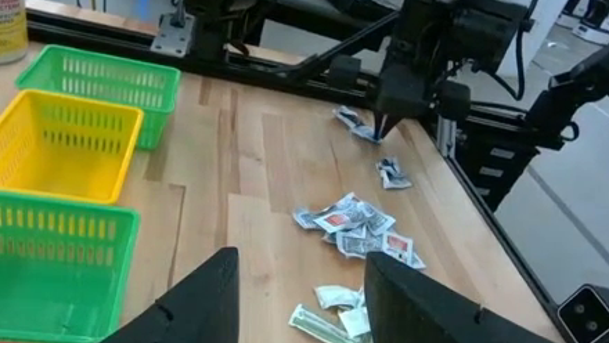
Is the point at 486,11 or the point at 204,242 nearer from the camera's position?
the point at 204,242

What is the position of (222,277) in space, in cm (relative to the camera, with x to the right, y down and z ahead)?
(-1.6, 2.1, 8.6)

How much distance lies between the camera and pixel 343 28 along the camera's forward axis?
974 mm

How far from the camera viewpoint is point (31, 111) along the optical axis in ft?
1.336

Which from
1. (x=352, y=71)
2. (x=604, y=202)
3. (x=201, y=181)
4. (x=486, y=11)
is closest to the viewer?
(x=201, y=181)

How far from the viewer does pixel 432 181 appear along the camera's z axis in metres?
0.610

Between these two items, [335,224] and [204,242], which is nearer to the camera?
[204,242]

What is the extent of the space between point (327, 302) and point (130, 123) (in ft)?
0.839

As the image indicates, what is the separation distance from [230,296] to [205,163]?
42.1cm

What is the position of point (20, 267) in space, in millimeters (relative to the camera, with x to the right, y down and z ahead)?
(-210, 71, 309)

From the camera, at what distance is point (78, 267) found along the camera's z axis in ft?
1.058

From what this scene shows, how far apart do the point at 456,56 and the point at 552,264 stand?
195.3 cm

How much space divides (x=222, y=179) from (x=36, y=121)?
0.625ft

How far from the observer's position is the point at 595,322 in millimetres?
405

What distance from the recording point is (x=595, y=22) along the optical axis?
15.214 ft

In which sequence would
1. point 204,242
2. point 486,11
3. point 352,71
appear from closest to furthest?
1. point 204,242
2. point 486,11
3. point 352,71

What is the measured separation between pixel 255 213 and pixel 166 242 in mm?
100

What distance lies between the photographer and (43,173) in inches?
15.72

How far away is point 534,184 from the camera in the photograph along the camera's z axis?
2.800m

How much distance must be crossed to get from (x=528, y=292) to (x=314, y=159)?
274 mm

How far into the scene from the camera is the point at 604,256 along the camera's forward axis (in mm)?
2329

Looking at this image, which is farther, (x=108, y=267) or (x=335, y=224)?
(x=335, y=224)

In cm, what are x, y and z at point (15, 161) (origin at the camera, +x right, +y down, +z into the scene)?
(-25.9, -1.0, 38.1)
